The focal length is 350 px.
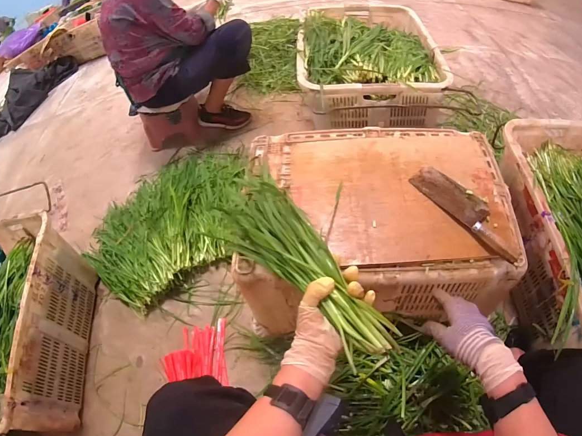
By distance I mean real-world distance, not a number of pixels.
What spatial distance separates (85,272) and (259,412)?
36.71 inches

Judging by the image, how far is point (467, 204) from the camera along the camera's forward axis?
2.044ft

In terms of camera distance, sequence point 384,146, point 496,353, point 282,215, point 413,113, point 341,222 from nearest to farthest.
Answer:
point 496,353
point 282,215
point 341,222
point 384,146
point 413,113

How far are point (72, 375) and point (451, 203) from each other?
114.0 cm

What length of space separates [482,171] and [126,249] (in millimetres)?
1075

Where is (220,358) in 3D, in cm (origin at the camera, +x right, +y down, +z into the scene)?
(-19.9, 39.6, 89.9)

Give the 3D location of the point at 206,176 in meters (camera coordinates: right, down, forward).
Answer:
(-0.318, -0.159, 1.261)

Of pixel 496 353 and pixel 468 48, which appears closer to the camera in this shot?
pixel 496 353

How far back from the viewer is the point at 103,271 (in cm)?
108.9

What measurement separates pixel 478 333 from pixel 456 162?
423 millimetres

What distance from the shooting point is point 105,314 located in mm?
1036

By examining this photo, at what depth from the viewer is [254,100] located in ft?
4.923

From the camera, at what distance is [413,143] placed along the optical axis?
2.406 feet

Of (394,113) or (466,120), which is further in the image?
(466,120)

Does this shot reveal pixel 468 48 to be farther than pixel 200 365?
Yes

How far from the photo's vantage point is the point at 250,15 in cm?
213.5

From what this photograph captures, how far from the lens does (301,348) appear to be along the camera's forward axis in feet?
1.482

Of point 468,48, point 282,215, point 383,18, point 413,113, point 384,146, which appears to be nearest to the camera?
point 282,215

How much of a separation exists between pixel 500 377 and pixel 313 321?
0.270 m

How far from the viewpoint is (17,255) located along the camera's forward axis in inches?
34.01

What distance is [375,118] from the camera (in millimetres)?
1045

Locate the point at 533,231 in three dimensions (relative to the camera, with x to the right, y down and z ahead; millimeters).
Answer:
(607, 22, 705)

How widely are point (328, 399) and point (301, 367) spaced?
0.203ft
